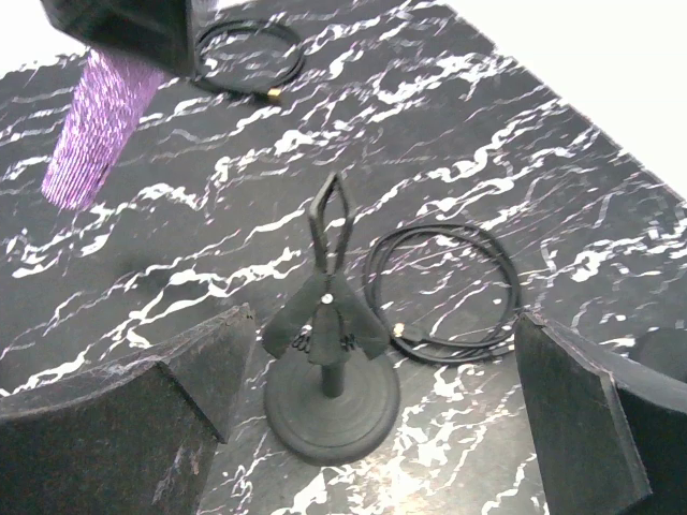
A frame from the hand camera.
Advance the TCP 46 centimeters along its approach direction: would it remain short of the purple glitter microphone at (121, 81)? (Y/N)
N
how much to nudge the hand left or right for the purple glitter microphone at (121, 81)
Give it in cm. Just the number. Positive means right.
-19.0
